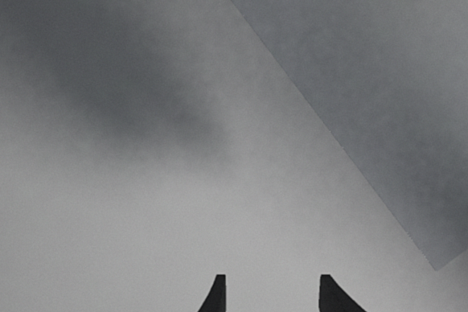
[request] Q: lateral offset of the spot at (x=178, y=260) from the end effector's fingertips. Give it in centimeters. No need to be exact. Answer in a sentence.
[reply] In the left-right direction, the spot at (x=178, y=260) is displaced from the claw by 5 cm to the left.
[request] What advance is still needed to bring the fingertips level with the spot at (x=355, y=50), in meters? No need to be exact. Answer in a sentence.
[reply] Counting only the direction the gripper points, the spot at (x=355, y=50) is ahead of the jaw tips by 0.12 m.
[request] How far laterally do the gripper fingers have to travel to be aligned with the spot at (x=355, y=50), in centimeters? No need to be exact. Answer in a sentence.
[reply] The left/right displacement of the spot at (x=355, y=50) relative to the tool tip is 6 cm to the right.
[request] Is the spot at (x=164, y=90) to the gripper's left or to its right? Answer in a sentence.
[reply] Aligning the TCP with the spot at (x=164, y=90) requires a shift to the left.
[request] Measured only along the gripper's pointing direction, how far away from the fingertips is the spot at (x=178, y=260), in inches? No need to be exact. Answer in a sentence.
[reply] The approach-axis offset between the TCP and the spot at (x=178, y=260) is 3 in.
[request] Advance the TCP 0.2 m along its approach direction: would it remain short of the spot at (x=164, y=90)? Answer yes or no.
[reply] No
